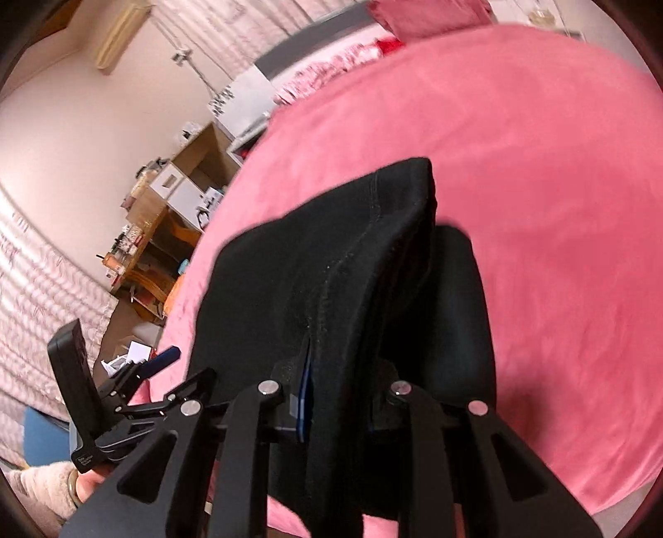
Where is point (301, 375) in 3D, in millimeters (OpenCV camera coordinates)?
(-11, 36, 85)

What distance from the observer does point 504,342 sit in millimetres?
138

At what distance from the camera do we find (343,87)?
0.779m

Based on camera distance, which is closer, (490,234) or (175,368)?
(490,234)

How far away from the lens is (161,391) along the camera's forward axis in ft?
1.071

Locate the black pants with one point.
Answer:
[353,290]

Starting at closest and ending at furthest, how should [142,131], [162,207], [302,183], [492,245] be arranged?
[492,245], [302,183], [162,207], [142,131]

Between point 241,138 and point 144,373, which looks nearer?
point 144,373

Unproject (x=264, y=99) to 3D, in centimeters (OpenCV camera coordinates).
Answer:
(-48.3, -126.1, 145.8)

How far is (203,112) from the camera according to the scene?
5.327 feet

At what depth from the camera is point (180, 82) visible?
53.42 inches

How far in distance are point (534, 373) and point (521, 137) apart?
276 mm

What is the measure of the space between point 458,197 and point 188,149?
2.038m

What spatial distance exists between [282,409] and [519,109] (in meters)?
0.450

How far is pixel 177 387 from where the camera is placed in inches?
6.45

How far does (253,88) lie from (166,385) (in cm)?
187.3

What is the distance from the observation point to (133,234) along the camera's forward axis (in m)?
1.193

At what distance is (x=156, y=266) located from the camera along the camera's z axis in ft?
4.421
